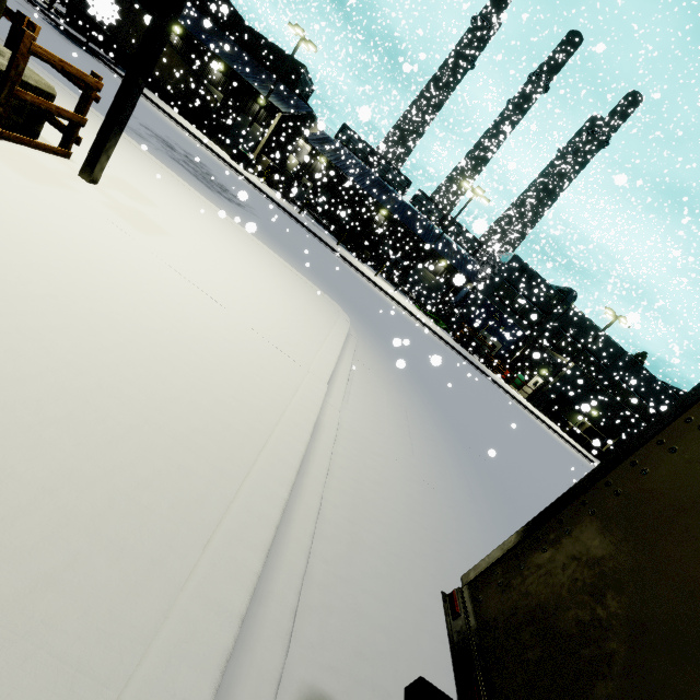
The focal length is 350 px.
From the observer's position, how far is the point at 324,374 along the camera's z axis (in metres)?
5.16

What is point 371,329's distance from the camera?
38.7 ft

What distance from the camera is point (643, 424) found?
28109mm

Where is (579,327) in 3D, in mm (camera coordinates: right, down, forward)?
(24060, -2354, 36750)

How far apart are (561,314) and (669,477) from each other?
1574 inches

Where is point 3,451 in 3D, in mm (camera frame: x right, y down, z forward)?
(-1728, 505, 1747)

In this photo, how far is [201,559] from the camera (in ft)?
6.37

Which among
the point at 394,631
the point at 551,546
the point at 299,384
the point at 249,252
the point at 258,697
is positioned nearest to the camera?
the point at 551,546

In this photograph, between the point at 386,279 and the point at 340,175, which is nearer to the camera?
the point at 386,279

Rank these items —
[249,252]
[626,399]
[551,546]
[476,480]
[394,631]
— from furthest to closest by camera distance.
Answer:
[626,399], [249,252], [476,480], [394,631], [551,546]

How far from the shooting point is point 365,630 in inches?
103

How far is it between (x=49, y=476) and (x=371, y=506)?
295cm

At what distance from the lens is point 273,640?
2062mm

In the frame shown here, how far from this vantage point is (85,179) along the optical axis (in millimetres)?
5074

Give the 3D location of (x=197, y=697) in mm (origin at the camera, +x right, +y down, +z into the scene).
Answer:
(-641, 1458, 1470)

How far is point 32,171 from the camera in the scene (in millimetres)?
4266

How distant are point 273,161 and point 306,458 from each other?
38949mm

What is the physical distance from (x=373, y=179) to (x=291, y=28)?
16621 mm

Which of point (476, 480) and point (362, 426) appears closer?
point (362, 426)

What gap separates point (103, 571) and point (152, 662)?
0.45 m

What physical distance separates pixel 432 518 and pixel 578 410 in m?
32.9

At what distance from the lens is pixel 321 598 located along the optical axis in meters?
2.57

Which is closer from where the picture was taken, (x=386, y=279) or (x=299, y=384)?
(x=299, y=384)
